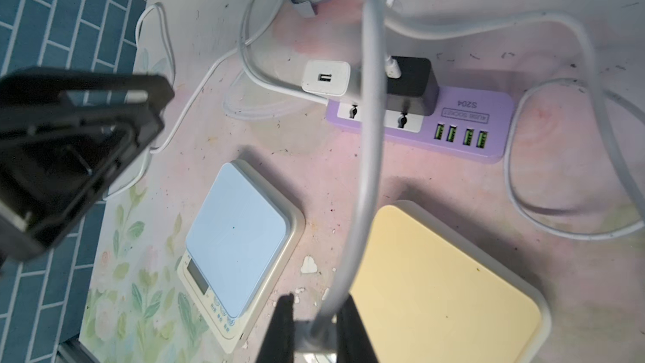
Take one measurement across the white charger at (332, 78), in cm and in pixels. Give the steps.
True size: about 2.9 cm
Edges: (329, 98), (336, 61)
Size in the image = sqrt((336 - 329)^2 + (98 - 61)^2) = 38 px
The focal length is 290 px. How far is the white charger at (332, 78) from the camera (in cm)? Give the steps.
Distance from the camera = focal length * true size / size in the image = 290 * 2.9 / 38 = 22.1 cm
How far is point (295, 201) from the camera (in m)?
0.341
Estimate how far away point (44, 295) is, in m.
0.540
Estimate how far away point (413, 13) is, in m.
0.304
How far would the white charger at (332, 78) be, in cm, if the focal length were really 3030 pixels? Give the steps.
Distance from the camera = focal length * true size / size in the image = 3030 * 2.9 / 38 = 231.2 cm
